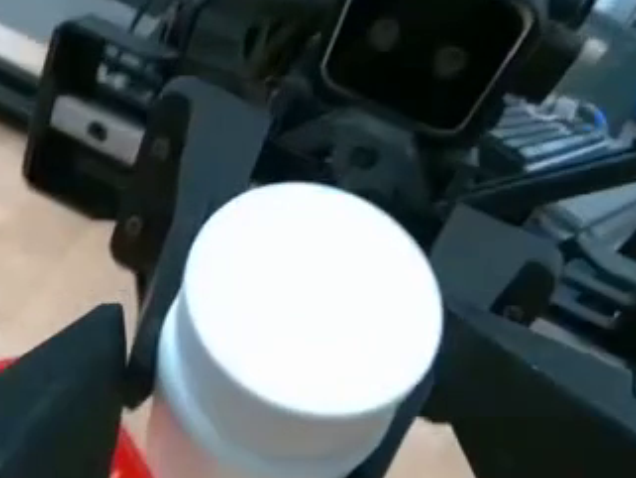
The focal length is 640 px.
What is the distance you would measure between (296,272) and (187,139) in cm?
7.0

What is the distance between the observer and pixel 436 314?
0.090 meters

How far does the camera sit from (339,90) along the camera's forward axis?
0.597 feet

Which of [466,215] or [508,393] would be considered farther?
[466,215]

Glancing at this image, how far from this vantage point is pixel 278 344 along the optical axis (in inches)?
3.28

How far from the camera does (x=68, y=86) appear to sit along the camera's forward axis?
0.179 m

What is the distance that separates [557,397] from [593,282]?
11.3 centimetres

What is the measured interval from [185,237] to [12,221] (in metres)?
0.315

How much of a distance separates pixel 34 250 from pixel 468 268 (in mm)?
313

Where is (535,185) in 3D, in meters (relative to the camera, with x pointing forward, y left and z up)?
(0.480, -0.151, 0.038)

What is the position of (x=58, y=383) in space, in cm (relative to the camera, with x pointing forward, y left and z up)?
(7.3, 3.1, -1.7)

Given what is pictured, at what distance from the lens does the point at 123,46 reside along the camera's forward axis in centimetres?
17.2

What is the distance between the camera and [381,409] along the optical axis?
8.3 centimetres

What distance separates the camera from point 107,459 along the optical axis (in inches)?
3.64

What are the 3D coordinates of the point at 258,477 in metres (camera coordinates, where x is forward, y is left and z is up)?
(0.093, 0.009, -0.034)

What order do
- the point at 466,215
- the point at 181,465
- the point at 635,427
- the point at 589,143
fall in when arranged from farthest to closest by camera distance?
the point at 589,143, the point at 466,215, the point at 181,465, the point at 635,427

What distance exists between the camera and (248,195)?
9.4cm

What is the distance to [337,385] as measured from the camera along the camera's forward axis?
0.082 m

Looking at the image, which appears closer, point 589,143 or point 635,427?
point 635,427

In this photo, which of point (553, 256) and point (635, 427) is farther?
point (553, 256)

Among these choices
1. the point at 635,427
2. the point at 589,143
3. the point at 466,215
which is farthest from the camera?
the point at 589,143

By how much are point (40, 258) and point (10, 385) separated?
339 mm
